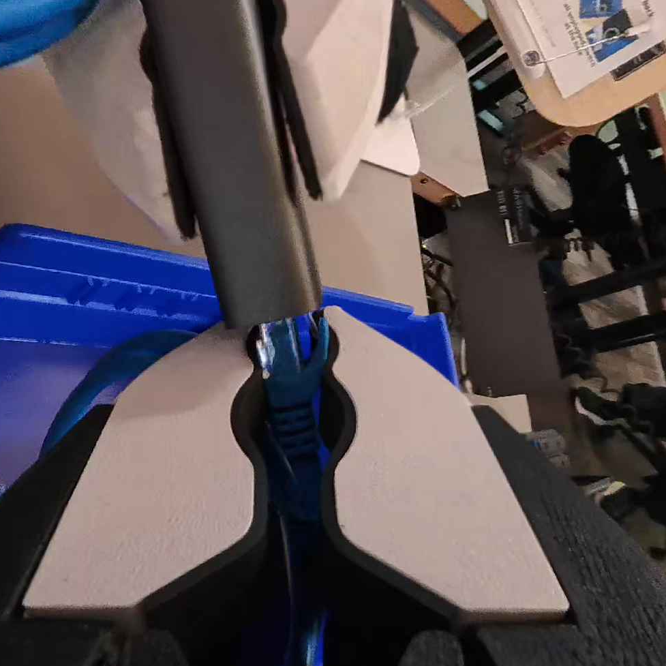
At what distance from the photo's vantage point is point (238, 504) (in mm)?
75

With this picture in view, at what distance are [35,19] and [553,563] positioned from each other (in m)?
0.112

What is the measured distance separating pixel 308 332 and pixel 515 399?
59.1 cm

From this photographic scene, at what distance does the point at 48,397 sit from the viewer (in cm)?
27.9

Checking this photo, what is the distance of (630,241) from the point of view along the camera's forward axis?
211.9 centimetres

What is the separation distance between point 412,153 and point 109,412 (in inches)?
23.35

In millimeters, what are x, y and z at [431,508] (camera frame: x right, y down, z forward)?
(13, 25, 77)

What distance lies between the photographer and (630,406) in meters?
1.982

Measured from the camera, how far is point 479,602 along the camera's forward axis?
0.065 meters

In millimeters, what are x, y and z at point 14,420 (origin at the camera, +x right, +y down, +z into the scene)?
(-161, 45, 264)

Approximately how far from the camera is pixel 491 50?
0.908 m

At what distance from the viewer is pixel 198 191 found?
89mm

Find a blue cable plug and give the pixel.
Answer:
(290, 409)

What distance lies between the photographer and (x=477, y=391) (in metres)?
0.621
